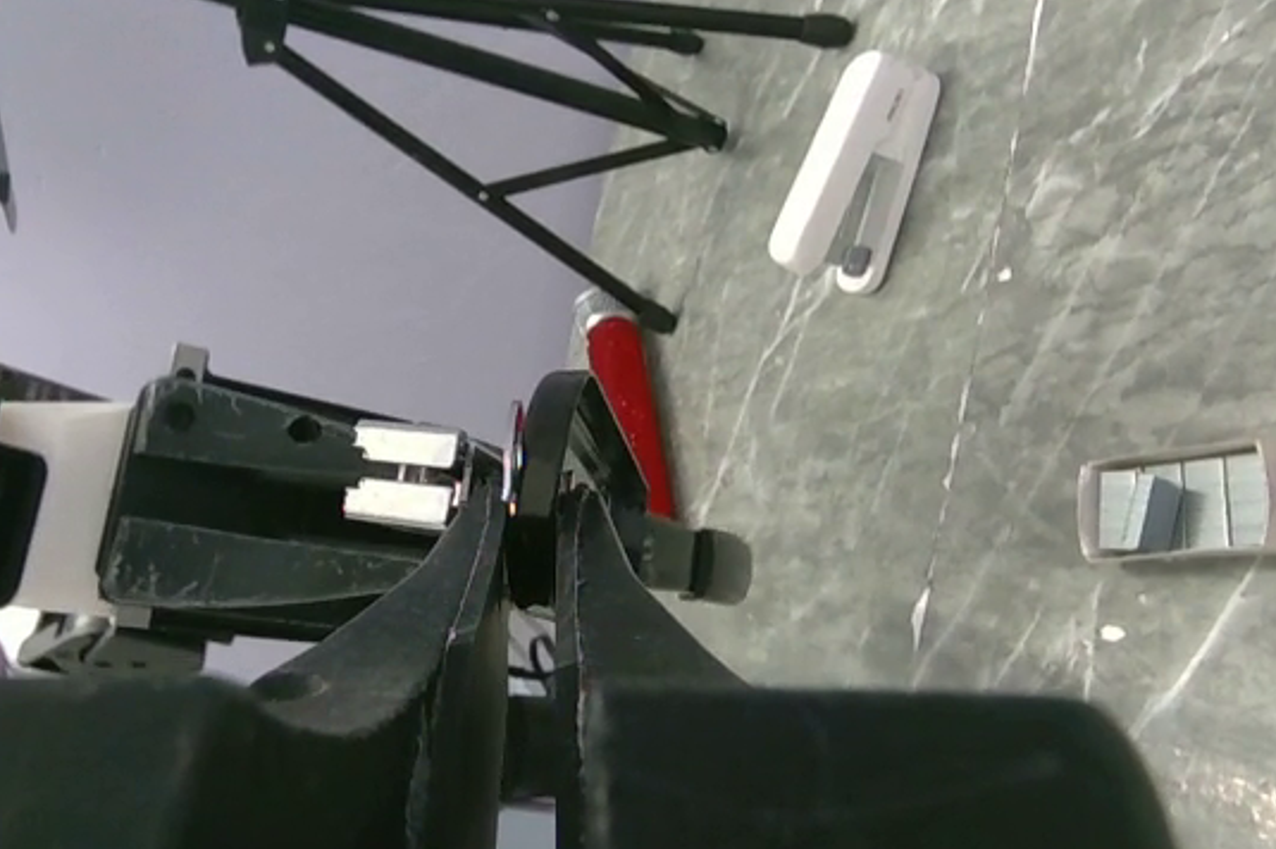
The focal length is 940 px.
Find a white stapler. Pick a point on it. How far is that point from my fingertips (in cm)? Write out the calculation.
Where the fingertips would meet: pixel (539, 505), depth ≈ 14.9 cm
White stapler: pixel (857, 163), depth ≈ 42.0 cm
Forward = object depth − fingertip depth = 42.0 − 14.9 = 27.1 cm
Right of the fingertips ≈ 13.3 cm
Down from the fingertips ≈ -12.0 cm
Total distance = √(forward² + right² + down²) = √(27.1² + 13.3² + (-12.0)²) = 32.5 cm
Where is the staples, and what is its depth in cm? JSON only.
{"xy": [1153, 509], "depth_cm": 27.3}
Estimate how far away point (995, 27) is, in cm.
40.2
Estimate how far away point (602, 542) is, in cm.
11.5
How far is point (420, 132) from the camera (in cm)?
84.1
